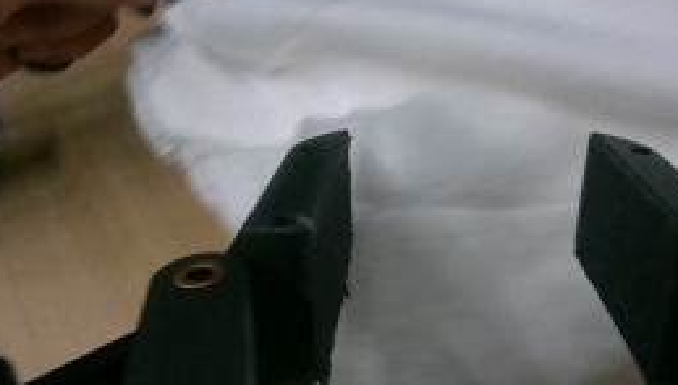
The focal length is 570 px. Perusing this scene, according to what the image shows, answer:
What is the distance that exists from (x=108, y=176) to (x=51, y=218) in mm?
30

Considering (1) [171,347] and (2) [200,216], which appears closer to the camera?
(1) [171,347]

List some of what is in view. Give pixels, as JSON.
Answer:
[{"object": "cloth", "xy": [472, 234]}]

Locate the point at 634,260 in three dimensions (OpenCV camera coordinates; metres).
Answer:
(0.041, 0.010, 0.075)

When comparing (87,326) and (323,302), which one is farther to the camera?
(87,326)

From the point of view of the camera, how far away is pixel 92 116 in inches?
12.39

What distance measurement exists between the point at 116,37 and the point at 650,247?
35.0cm

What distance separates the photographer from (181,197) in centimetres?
26.5

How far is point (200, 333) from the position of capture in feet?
0.21

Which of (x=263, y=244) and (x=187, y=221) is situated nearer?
(x=263, y=244)

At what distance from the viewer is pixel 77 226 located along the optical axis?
0.887 ft

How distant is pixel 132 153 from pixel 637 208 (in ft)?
0.85

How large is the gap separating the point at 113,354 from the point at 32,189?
0.819 ft

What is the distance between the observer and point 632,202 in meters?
0.08

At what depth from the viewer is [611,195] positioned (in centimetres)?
8.2

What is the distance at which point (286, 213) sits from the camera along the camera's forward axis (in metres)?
0.08

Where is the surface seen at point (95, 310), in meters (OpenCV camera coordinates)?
(-0.094, 0.046, 0.241)

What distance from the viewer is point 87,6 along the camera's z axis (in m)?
0.21
